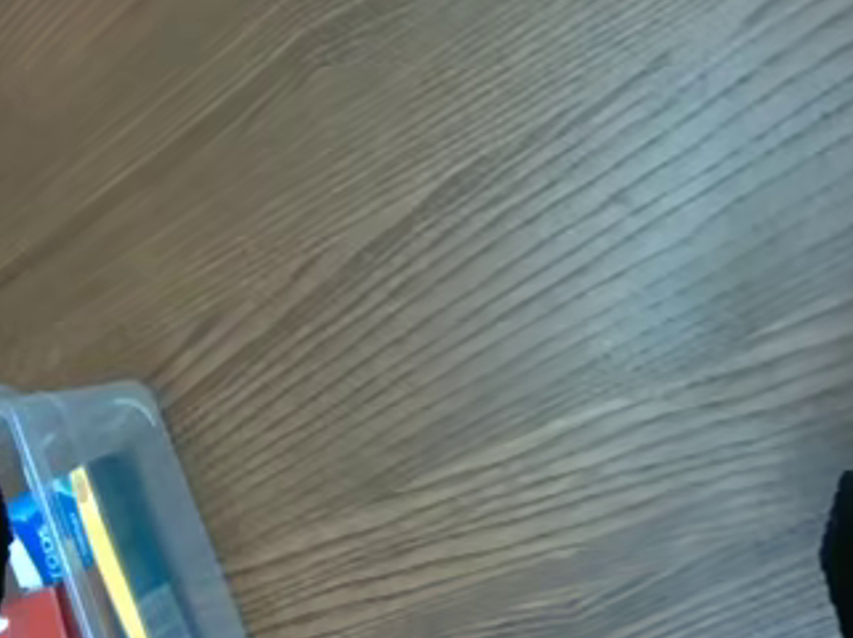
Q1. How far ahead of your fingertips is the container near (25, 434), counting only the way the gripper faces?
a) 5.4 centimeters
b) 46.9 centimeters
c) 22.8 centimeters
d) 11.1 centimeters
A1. c)

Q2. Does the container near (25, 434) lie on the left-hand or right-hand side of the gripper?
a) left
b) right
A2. a)

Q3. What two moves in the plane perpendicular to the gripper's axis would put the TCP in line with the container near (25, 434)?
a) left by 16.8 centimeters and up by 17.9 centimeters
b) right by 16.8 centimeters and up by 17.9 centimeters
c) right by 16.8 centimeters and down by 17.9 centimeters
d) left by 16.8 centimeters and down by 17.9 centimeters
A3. d)

